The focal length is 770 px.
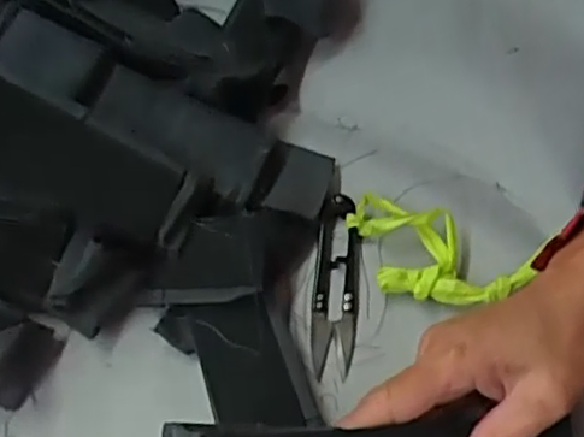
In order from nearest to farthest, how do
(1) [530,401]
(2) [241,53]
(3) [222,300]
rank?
(1) [530,401]
(3) [222,300]
(2) [241,53]

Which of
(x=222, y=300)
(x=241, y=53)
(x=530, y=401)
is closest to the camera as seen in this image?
(x=530, y=401)

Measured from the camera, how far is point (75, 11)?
40.7cm

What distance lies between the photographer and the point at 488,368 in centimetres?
31.6

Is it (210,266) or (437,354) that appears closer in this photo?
(437,354)

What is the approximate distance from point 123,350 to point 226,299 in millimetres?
57

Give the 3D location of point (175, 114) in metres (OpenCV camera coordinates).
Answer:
(-0.059, -0.052, 0.404)

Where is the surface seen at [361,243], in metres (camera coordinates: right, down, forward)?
(0.038, 0.014, 0.417)

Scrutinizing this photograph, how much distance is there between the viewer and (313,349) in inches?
15.13

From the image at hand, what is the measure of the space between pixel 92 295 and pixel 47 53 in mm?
124

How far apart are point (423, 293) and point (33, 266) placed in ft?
0.654

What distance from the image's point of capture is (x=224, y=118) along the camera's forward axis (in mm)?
417

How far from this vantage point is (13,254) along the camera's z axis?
0.396m

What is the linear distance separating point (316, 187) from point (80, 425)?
17.8 cm

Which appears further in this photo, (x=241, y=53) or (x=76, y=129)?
(x=241, y=53)

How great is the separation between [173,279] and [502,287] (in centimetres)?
16.8

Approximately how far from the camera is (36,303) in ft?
1.257

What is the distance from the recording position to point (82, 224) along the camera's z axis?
0.399 meters

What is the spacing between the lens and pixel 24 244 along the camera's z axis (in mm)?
397

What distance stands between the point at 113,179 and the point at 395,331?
0.161 m

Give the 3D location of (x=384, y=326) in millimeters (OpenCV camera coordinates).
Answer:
(48, 56, 390)

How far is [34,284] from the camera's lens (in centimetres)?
39.8

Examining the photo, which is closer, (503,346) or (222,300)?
(503,346)
